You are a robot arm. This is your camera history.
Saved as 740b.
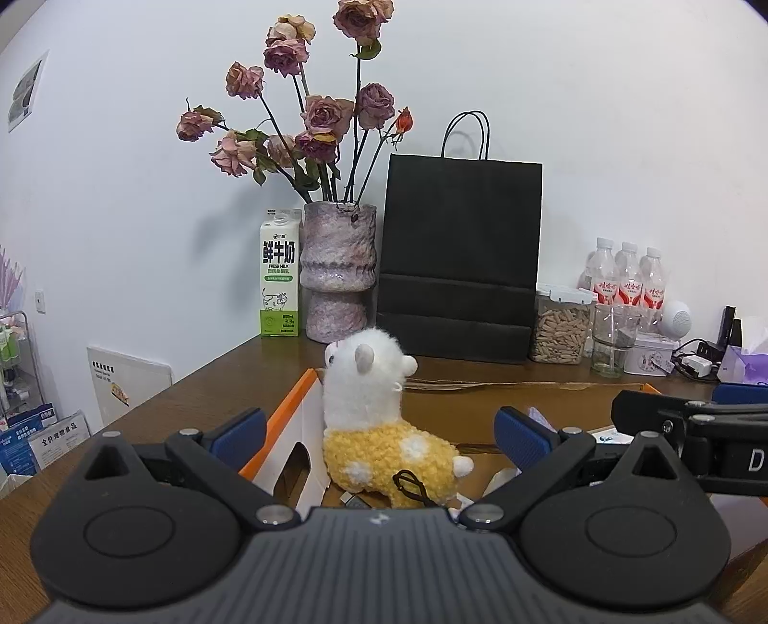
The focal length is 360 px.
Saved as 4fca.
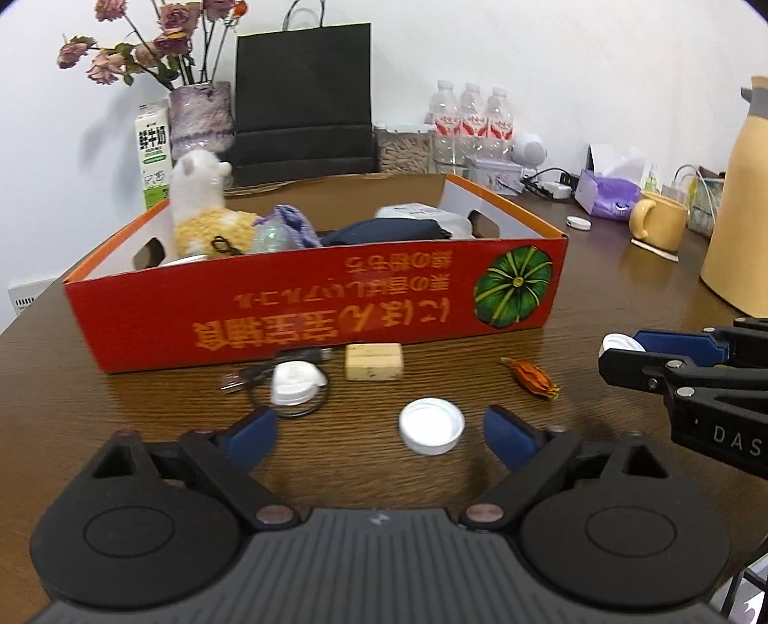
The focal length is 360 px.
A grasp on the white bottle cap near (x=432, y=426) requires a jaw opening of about 3cm.
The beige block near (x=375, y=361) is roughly 2cm across.
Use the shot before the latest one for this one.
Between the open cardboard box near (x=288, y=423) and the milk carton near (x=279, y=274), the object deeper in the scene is the milk carton.
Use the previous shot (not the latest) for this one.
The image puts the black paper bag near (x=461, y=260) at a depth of 55cm.
